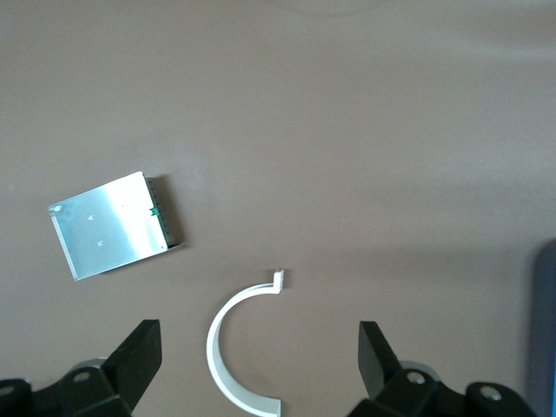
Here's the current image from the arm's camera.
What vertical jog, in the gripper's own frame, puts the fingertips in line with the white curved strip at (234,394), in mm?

down: 188 millimeters

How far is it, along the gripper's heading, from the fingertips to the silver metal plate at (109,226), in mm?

~242 millimeters

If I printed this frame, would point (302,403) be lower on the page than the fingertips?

yes

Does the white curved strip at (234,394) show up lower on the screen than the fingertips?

yes

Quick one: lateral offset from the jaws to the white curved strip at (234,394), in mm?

left: 47 millimeters

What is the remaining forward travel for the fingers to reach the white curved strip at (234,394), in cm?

~23.9 centimeters

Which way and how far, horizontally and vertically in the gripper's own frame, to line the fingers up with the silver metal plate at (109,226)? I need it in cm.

left: 19.7 centimeters / up: 2.4 centimeters

